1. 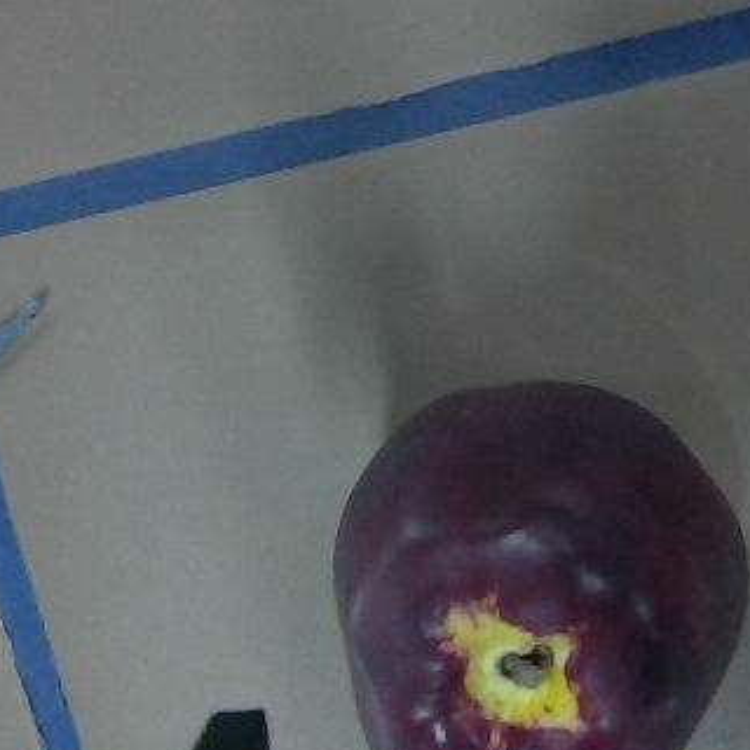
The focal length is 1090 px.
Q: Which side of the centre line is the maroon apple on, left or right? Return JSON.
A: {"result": "right"}
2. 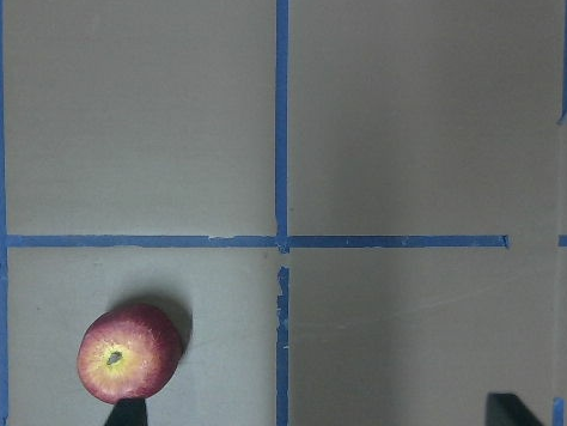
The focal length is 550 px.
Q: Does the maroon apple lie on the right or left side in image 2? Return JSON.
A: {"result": "left"}
